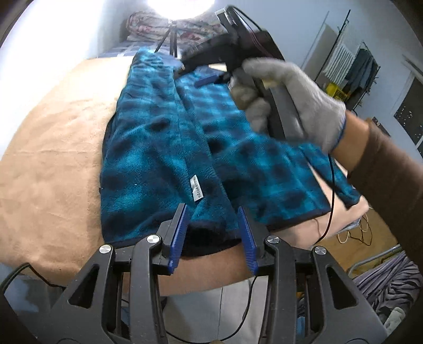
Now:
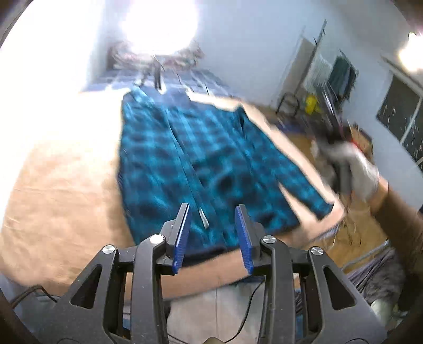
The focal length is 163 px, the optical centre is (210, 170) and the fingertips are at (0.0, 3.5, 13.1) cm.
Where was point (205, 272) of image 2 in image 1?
[206, 267]
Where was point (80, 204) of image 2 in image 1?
[67, 166]
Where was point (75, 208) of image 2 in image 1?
[61, 171]
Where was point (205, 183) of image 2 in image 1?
[217, 152]
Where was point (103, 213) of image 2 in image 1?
[90, 178]
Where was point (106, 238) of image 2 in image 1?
[88, 208]
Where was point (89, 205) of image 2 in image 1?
[77, 167]
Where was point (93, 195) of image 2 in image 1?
[82, 156]
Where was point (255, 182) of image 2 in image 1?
[281, 155]
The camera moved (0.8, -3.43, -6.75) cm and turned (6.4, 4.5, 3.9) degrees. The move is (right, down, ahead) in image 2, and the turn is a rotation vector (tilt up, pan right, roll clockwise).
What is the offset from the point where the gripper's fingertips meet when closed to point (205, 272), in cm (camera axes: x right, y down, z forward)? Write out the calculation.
Same point in image 1: (206, 267)
Lens distortion: too large to triangulate
Estimated depth: about 22.4 cm
Right of the camera: about -0.8 cm
Down from the camera: about 16.2 cm
From the fingertips = (right, down, depth) - fingertips = (-0.8, 16.2, 22.4) - (0.0, 3.5, 13.1) = (-0.8, 12.7, 9.3) cm
Would closing now pinch that exact spot? no
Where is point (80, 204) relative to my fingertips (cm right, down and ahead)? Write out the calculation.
Same point in image 1: (67, 166)
Lens distortion: too large to triangulate
Estimated depth: about 22.4 cm
Right of the camera: about -24.0 cm
Down from the camera: about 6.2 cm
From the fingertips = (right, down, depth) - fingertips = (-24.0, 6.2, 22.4) - (0.0, 3.5, 13.1) = (-24.0, 2.7, 9.3) cm
Would closing now pinch that exact spot? no
